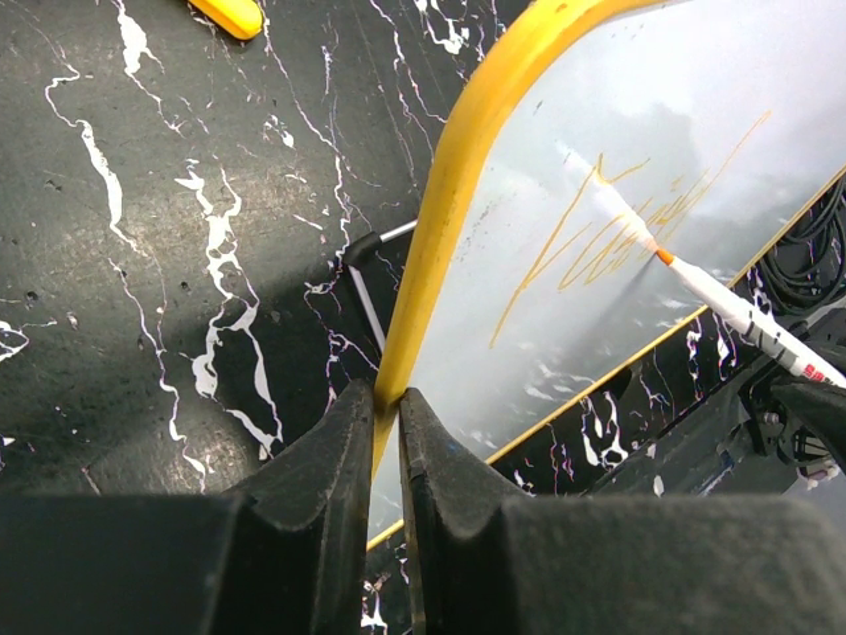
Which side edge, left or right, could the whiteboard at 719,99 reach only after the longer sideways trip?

Left.

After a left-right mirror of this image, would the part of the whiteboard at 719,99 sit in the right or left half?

Left.

